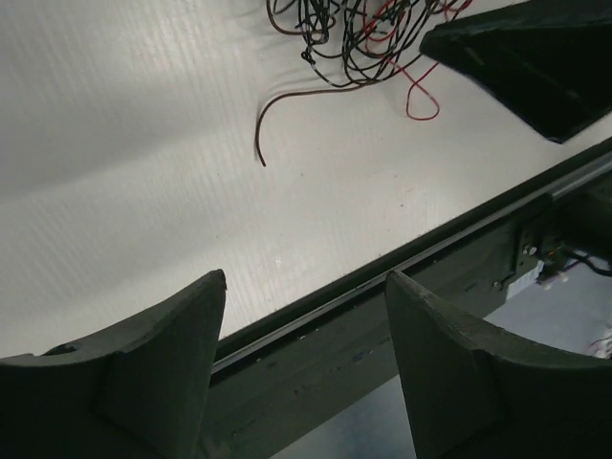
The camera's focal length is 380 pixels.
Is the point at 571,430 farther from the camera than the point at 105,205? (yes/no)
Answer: No.
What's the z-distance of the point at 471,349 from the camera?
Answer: 7 centimeters, roughly.
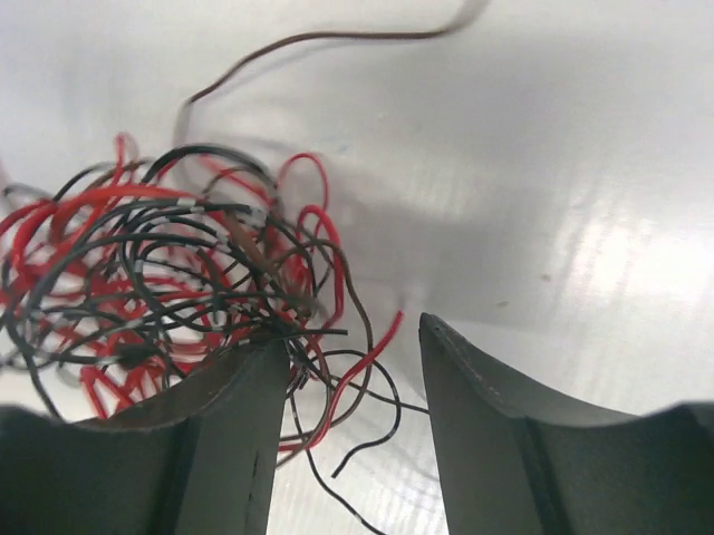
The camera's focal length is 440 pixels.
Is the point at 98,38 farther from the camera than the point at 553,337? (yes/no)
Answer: Yes.
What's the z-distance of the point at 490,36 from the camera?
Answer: 13 centimeters, roughly.
